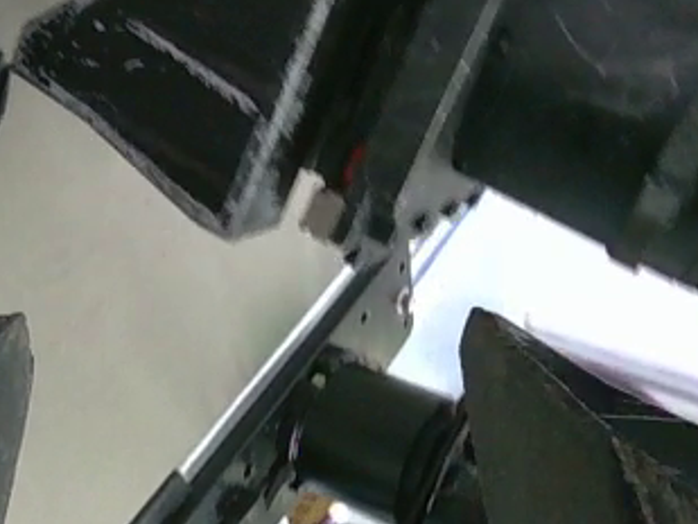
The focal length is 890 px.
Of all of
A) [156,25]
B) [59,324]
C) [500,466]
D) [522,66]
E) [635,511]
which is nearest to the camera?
[635,511]

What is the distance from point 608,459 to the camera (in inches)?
3.63

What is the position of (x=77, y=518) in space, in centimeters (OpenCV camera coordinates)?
(-9.3, 8.8, 29.7)

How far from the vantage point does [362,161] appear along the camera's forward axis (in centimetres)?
15.7

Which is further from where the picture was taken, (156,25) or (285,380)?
(285,380)

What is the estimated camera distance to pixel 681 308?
662mm

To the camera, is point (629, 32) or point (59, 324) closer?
point (629, 32)

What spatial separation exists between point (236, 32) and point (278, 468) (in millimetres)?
263

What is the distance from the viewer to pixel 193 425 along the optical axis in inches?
13.68

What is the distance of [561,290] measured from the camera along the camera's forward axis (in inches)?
27.40

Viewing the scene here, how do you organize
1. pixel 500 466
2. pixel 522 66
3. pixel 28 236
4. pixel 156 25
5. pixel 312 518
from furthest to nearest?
pixel 312 518 → pixel 28 236 → pixel 156 25 → pixel 522 66 → pixel 500 466

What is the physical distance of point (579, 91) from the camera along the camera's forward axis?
150 mm

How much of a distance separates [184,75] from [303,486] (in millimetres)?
272

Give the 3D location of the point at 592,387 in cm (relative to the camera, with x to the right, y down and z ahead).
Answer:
(2.9, 1.5, 11.1)

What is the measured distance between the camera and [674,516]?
0.079 metres

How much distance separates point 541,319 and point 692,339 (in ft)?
0.347

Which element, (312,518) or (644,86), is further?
(312,518)

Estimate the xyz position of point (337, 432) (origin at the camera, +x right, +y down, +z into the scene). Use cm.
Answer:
(-0.6, 7.3, 38.5)

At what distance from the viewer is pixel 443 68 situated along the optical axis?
0.148 metres

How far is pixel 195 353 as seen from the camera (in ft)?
1.095

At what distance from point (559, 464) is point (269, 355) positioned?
28.8 cm

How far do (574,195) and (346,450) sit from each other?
244 mm

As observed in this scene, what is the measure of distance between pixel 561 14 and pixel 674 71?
2.0 centimetres
